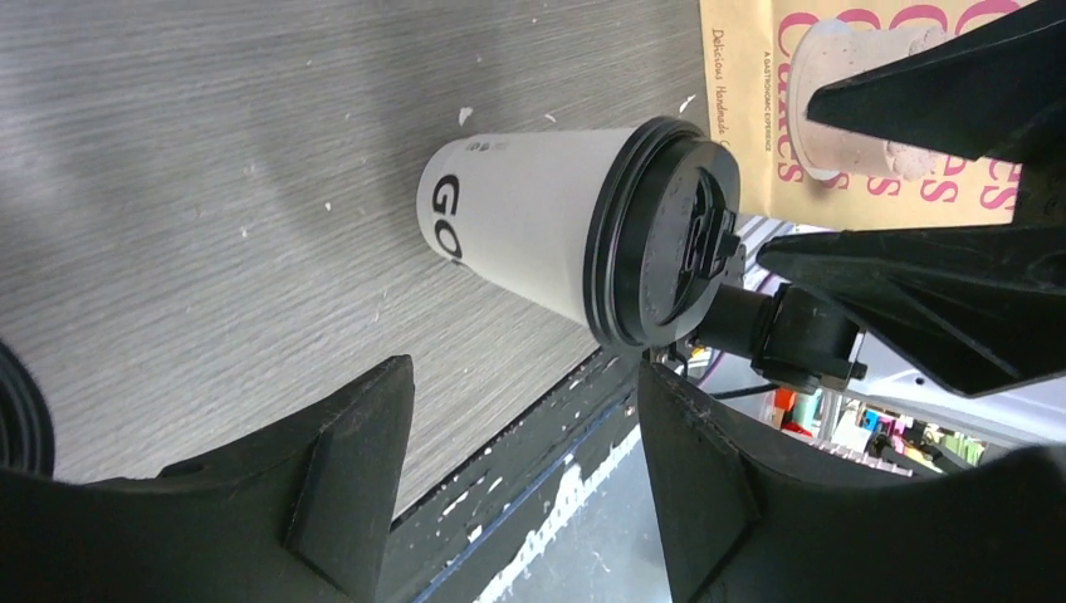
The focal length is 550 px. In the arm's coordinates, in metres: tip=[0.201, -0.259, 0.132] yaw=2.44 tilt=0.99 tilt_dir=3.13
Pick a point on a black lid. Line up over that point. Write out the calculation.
Black lid: at (660, 245)
Spot straight below the gripper: (305, 291)
Error right in the image ≈ 0.065 m
Error up in the image ≈ 0.025 m
Image right, in the arm's axes = (cos(yaw), sin(yaw)) = (cos(2.44), sin(2.44)) = (-0.764, 0.645)
Image up, in the arm's axes = (-sin(yaw), cos(yaw)) = (-0.645, -0.764)
Move = error right * image right + error up * image up = 0.065 * (-0.764, 0.645) + 0.025 * (-0.645, -0.764) = (-0.066, 0.023) m
Target = tip + move = (0.201, -0.259) + (-0.066, 0.023) = (0.135, -0.236) m
Length of the move = sqrt((-0.066)^2 + 0.023^2) = 0.070 m
Already lined up (within 0.02 m)? 0.070 >= 0.02, so no
